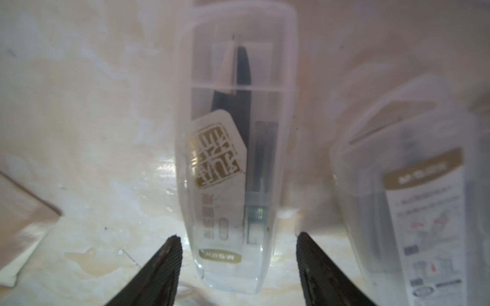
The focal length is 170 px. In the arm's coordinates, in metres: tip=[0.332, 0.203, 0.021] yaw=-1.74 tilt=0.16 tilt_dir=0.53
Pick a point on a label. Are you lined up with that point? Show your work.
Label: pixel (427, 278)
Going straight down, the gripper lands at: (240, 246)
Offset right in the image ≈ 0.085 m
Offset up in the image ≈ 0.003 m
Image right, in the arm's axes = (cos(yaw), sin(yaw)) = (cos(-1.74), sin(-1.74)) = (-0.168, -0.986)
Image up, in the arm's axes = (-sin(yaw), cos(yaw)) = (0.986, -0.168)
Move = offset right × image right + offset up × image up = 0.085 × (-0.168, -0.986) + 0.003 × (0.986, -0.168) = (-0.011, -0.084) m
New position = tip + move = (0.332, 0.203) + (-0.011, -0.084) = (0.321, 0.119) m
Distance to move = √((-0.011)² + (-0.084)²) = 0.085 m
Lined up (within 0.02 m)? 0.085 ≥ 0.02, so no
